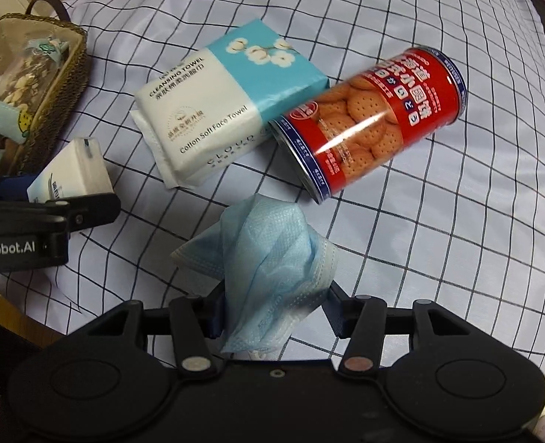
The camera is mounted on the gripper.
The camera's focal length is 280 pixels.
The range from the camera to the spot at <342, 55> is 23.4 centimetres.
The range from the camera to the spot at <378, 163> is 17.9 centimetres.
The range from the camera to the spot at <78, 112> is 25.9 centimetres.
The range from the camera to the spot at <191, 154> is 18.9 centimetres.
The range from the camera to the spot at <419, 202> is 20.4 centimetres.
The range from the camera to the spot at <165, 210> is 23.0 centimetres.
